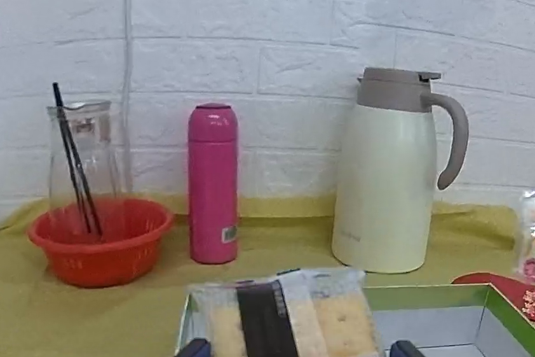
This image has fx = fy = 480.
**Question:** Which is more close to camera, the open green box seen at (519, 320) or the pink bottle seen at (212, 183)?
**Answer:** The open green box.

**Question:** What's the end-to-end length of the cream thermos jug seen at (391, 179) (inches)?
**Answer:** I make the cream thermos jug seen at (391, 179) about 10.4 in.

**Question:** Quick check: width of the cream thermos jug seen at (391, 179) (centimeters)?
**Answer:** Maybe 14.9 cm.

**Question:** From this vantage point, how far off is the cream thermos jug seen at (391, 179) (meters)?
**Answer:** About 0.577 m.

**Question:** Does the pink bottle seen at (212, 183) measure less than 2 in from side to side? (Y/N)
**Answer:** N.

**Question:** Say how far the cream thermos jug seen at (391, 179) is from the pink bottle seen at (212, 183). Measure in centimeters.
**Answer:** Around 22.0 cm, point to point.

